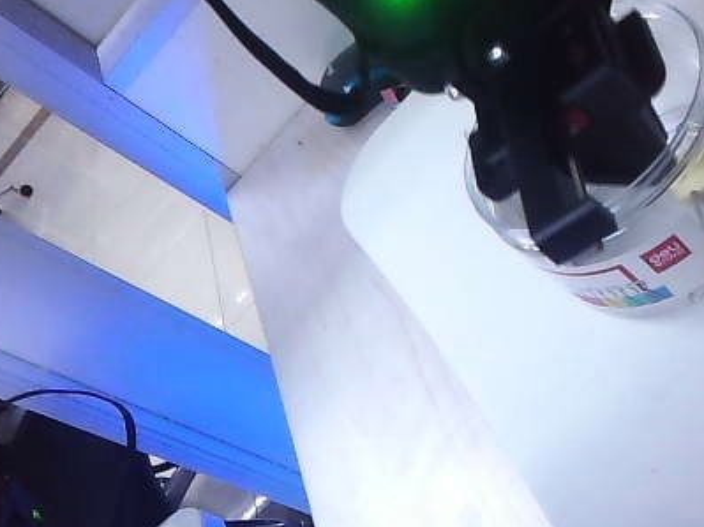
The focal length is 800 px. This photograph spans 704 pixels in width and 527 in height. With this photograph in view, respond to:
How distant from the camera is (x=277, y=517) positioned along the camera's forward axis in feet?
5.388

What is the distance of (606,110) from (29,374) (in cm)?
67.3

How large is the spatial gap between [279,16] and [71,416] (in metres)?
0.428

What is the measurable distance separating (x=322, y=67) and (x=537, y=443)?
0.479 metres

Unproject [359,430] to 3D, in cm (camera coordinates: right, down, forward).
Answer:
(0.4, 10.0, 47.8)

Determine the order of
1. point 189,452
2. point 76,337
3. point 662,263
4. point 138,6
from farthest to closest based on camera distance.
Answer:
1. point 189,452
2. point 76,337
3. point 138,6
4. point 662,263

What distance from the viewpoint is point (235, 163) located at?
75.1 cm

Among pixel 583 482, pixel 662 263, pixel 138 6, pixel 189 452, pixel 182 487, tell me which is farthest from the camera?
pixel 182 487

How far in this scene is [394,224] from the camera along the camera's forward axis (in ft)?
1.476

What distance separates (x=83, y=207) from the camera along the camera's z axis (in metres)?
3.573

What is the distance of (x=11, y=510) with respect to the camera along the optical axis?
45.7 centimetres

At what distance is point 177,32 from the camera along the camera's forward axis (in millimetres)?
665

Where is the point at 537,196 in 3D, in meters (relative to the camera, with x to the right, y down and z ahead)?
(0.043, -0.015, 0.182)

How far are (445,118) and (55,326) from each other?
0.470 meters

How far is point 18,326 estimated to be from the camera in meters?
0.743

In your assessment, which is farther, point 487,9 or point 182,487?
point 182,487

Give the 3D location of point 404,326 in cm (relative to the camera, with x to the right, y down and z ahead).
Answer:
(3.3, 3.9, 49.1)

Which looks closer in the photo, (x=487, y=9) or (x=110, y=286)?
(x=487, y=9)

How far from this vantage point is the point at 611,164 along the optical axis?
0.729 feet

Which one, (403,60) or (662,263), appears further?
(662,263)

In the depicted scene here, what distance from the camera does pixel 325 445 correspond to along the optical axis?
49.4 centimetres

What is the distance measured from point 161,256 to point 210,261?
0.362 meters

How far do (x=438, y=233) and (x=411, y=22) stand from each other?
0.728 ft
